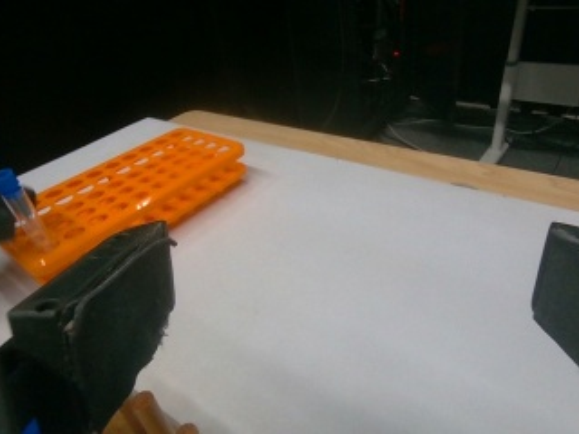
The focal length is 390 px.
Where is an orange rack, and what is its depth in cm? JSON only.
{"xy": [165, 178], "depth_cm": 40.6}
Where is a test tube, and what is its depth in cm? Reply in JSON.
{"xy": [2, 179], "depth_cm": 28.1}
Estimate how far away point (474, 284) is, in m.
0.31
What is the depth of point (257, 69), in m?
1.67
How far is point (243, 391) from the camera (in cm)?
25.7
